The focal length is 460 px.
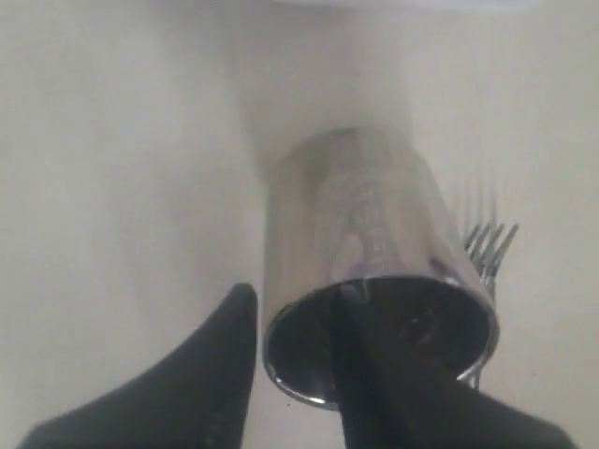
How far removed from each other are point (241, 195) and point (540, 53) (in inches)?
5.99

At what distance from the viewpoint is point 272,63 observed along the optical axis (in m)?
0.20

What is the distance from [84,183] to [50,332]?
0.07 metres

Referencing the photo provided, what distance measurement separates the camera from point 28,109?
0.20 metres

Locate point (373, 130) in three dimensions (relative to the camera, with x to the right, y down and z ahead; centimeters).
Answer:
(3.4, -3.3, 20.9)

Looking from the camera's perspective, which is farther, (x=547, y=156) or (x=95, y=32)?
(x=547, y=156)

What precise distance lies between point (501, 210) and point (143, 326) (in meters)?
0.18

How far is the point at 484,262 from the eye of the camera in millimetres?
233

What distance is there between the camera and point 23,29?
0.19 metres

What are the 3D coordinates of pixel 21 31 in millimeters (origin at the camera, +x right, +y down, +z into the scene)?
(-111, -69, 187)

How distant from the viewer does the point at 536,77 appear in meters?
0.22

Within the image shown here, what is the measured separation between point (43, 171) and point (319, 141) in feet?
0.40

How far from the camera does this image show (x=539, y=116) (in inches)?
8.69

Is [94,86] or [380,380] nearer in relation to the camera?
[380,380]

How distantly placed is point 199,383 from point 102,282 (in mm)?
166

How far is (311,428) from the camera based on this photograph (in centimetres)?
24.7

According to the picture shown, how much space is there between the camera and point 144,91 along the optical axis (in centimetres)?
19.8

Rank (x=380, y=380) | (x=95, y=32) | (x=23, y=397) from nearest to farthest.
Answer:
(x=380, y=380)
(x=95, y=32)
(x=23, y=397)

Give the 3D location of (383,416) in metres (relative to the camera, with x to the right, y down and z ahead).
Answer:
(0.012, 0.031, 0.067)

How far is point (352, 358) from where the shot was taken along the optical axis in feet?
0.30

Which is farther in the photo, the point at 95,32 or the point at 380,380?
the point at 95,32

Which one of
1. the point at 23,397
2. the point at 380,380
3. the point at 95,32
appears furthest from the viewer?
the point at 23,397

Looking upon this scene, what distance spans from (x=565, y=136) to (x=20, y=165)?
25.0cm
